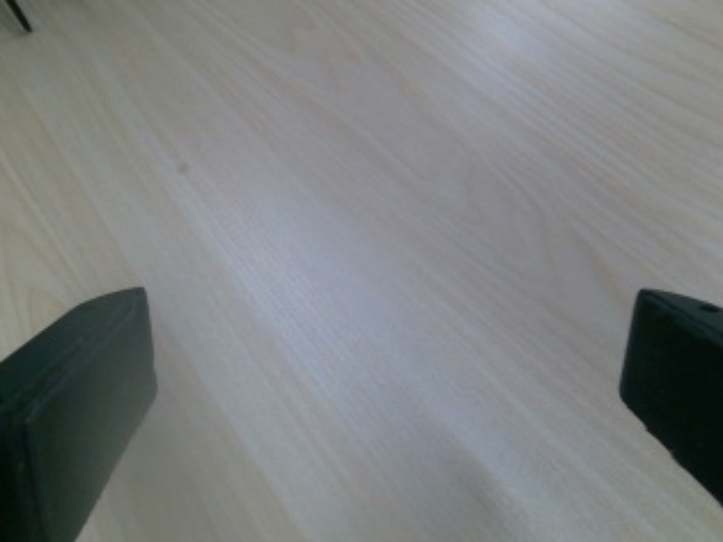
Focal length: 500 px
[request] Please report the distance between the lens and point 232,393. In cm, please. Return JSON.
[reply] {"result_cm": 17.6}
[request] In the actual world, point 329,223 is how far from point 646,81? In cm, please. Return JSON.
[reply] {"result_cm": 17.3}
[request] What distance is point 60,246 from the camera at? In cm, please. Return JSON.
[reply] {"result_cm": 21.0}
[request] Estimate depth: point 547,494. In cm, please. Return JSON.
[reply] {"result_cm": 15.7}
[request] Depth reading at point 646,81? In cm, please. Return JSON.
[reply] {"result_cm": 24.9}
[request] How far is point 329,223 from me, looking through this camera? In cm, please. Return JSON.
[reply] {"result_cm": 21.1}
